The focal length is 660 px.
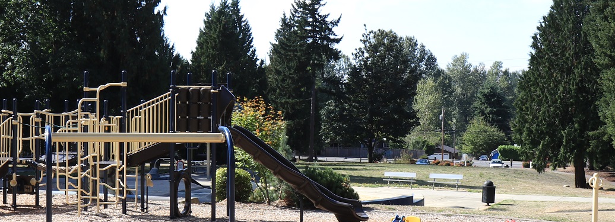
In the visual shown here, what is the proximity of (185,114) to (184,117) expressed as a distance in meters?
0.05

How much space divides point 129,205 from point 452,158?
64.6m

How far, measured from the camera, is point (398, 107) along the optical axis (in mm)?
60658

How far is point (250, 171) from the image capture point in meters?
21.6

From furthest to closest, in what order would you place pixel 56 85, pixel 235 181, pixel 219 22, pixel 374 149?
pixel 374 149 → pixel 219 22 → pixel 56 85 → pixel 235 181

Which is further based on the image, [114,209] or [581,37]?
[581,37]

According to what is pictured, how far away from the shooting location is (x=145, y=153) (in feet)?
47.2

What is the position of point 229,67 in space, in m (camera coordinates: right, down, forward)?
(-6.61, -3.63, 55.45)

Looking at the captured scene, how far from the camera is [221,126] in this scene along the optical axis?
10.8 metres

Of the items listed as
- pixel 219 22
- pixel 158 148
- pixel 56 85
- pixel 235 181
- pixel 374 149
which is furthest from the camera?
pixel 374 149

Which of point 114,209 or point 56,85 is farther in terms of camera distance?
point 56,85

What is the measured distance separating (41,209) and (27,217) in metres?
1.57

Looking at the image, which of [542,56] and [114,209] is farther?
[542,56]

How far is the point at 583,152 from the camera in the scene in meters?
31.6

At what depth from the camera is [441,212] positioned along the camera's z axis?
16.3 meters

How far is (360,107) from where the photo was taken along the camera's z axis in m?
62.0

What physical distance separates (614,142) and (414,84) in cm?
3357

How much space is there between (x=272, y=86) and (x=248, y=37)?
5598 millimetres

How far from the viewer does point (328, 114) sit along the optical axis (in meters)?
64.7

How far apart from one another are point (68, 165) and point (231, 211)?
309 inches

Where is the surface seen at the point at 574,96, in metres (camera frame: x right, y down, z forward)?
(11.95, -0.63, 31.88)

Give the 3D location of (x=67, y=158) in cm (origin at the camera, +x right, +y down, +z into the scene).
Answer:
(-536, 107, 1431)

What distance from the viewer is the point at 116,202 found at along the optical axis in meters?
15.7
